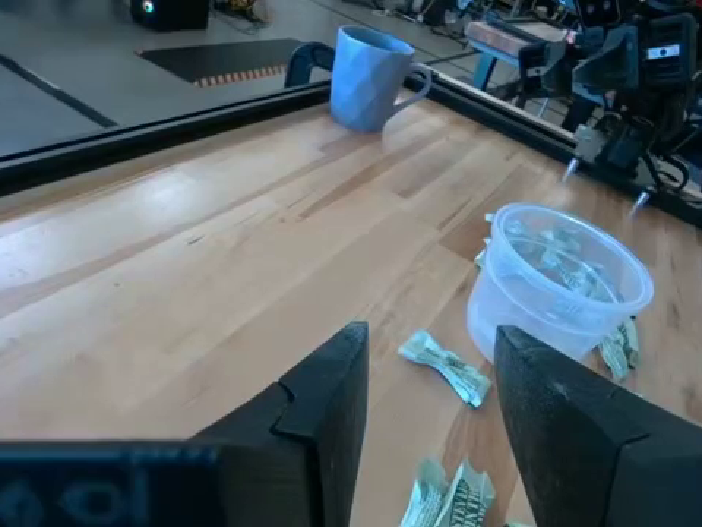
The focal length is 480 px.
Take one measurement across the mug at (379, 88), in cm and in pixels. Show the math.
Physical size ~ 11.7 cm
Edges: (373, 131), (387, 35)
Size in pixels = sqrt((387 - 373)**2 + (131 - 35)**2) = 97 px
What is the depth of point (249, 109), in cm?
49.6
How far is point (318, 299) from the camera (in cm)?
32.2
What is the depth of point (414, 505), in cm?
22.8
